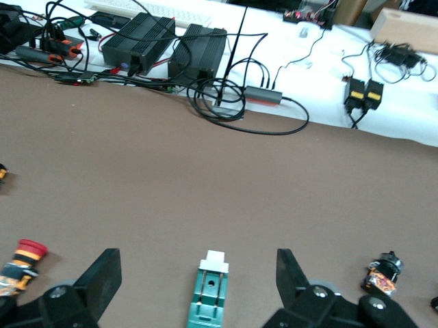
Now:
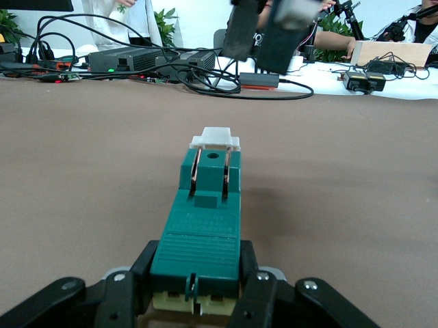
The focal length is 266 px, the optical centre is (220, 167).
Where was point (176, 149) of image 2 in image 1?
[187, 220]
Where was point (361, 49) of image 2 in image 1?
[383, 25]
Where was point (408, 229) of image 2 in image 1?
hidden
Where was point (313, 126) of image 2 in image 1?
[292, 187]
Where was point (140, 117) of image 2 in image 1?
[159, 166]
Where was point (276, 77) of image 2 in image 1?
[279, 95]
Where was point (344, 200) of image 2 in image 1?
hidden
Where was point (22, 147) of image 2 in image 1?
[79, 212]
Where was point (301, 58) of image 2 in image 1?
[317, 28]
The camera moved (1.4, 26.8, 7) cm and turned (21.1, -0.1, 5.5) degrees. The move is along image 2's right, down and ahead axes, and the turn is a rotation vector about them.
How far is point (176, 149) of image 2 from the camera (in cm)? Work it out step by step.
Match in image 1: (187, 220)
Lens distortion: small
With the camera's turn undone = (187, 220) rotated by (-21.1, 0.1, -5.5) degrees = (193, 339)
Parallax in y = 339 - 149 = 190 px
Pixels from centre = 339 - 167 = 172 px
Depth = (focal length · move down - pixels from centre · move ahead) / parallax = (266 · 26.8 - 172 · 7) / 190 = (7128.8 - 1204) / 190 = 5924.8 / 190 = 31.2 cm
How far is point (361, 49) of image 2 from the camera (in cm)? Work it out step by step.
Match in image 1: (383, 25)
Lens distortion: small
With the camera's turn undone = (383, 25) rotated by (-21.1, 0.1, -5.5) degrees = (356, 122)
Parallax in y = 122 - 49 = 73 px
Pixels from centre = 122 - 167 = -45 px
Depth = (focal length · move down - pixels from centre · move ahead) / parallax = (266 · 26.8 - (-45) · 7) / 73 = (7128.8 - (-315)) / 73 = 7443.8 / 73 = 102.0 cm
